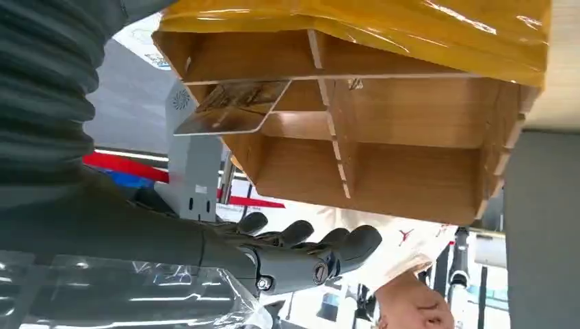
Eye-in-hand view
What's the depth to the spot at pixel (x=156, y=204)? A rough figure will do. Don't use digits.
One hundred eleven centimetres.

